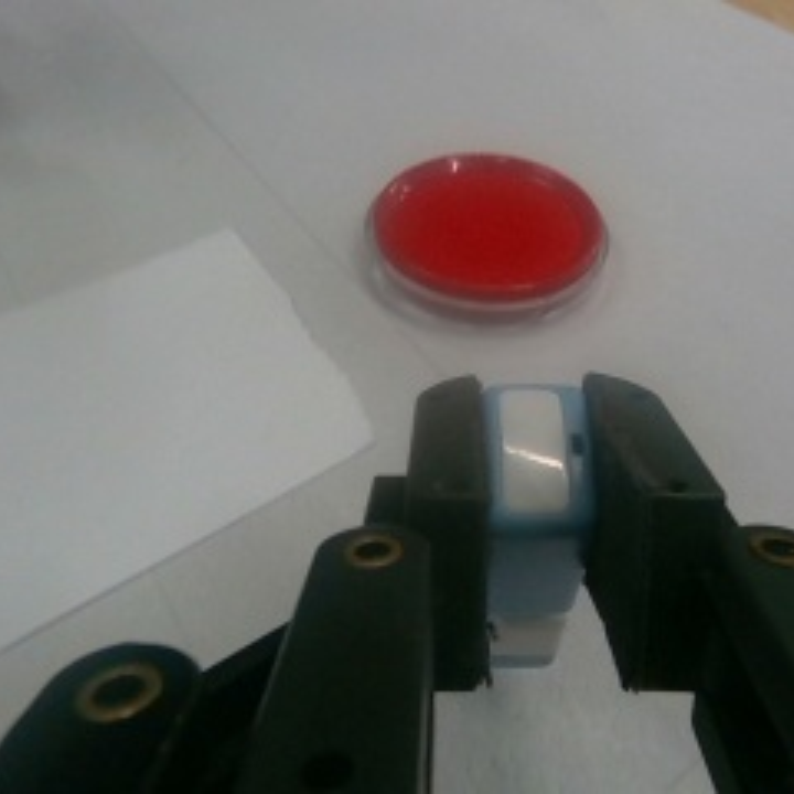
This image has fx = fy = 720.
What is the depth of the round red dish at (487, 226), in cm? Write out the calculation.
Real size ≈ 7.5 cm
Edges: (372, 231), (603, 231)
Apparent size = 603 − 372 = 231 px
Depth = focal length × real size ÷ apparent size = 720 × 7.5 ÷ 231 = 23.4 cm
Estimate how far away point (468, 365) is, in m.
0.21
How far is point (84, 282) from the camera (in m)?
0.23
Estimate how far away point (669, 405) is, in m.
0.21
